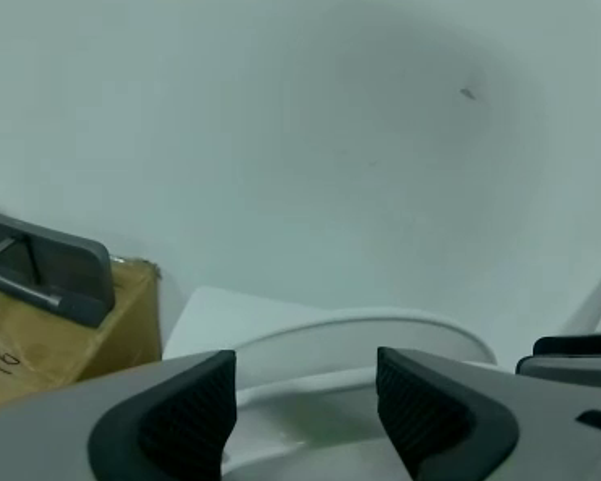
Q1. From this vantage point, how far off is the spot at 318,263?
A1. about 39.3 cm

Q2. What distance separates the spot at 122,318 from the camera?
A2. about 29.7 cm

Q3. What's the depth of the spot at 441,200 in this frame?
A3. about 35.2 cm

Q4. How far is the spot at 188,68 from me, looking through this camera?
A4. about 27.5 cm

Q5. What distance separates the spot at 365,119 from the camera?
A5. about 30.6 cm

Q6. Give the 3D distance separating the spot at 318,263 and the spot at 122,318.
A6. about 30.4 cm

